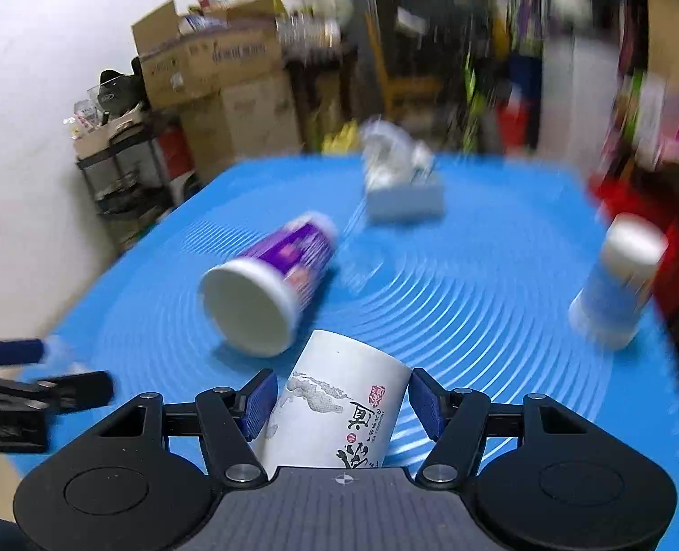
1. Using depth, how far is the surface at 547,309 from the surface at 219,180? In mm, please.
610mm
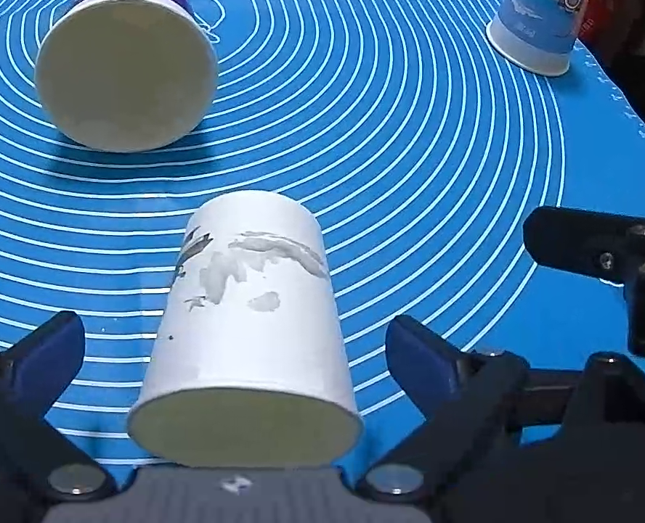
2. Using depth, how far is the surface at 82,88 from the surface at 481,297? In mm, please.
198mm
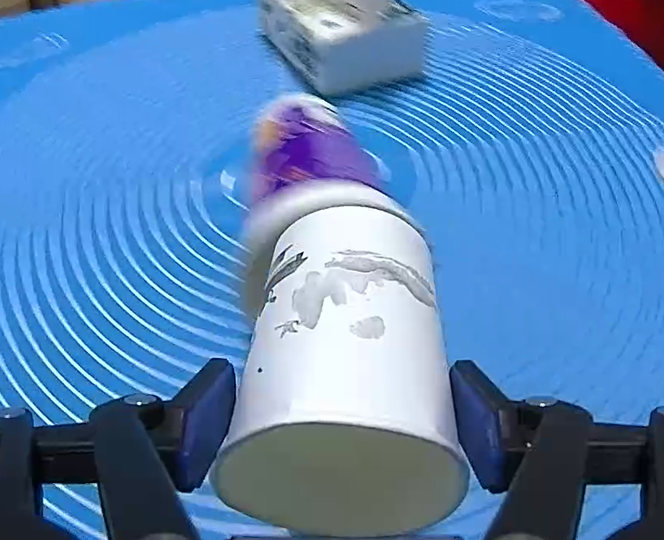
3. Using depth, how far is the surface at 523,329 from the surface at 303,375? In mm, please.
184mm
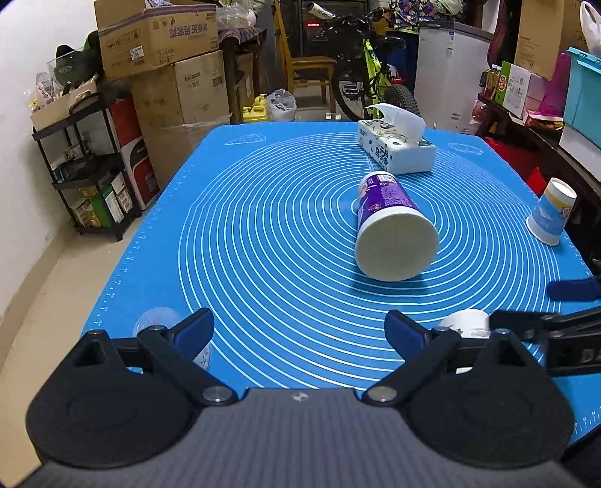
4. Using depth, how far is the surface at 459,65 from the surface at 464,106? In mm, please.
244mm
